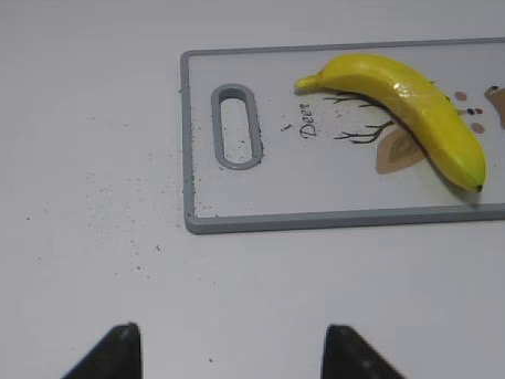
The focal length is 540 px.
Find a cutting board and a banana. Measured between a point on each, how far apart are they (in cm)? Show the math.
Cutting board: pixel (321, 159), depth ≈ 45.0 cm
Banana: pixel (379, 77), depth ≈ 46.8 cm
Gap across the image ≈ 9.0 cm
Depth gap = 46.8 − 45.0 = 1.8 cm
Total distance = √(gap across the image² + depth gap²) = √(9.0² + 1.8²) = 9.2 cm
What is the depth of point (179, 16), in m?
0.599
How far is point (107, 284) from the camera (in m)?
0.387
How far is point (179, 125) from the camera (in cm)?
48.8
